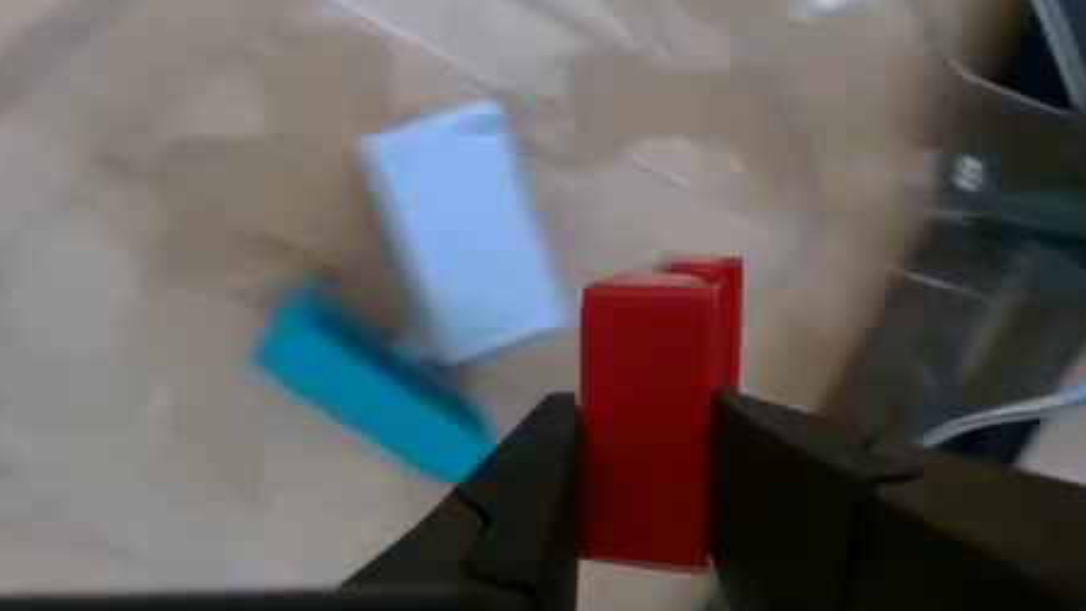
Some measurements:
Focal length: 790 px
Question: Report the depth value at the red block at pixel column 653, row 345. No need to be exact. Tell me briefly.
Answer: 9 centimetres from the camera.

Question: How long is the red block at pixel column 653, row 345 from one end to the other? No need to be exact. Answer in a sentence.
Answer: It comes to about 3 centimetres.

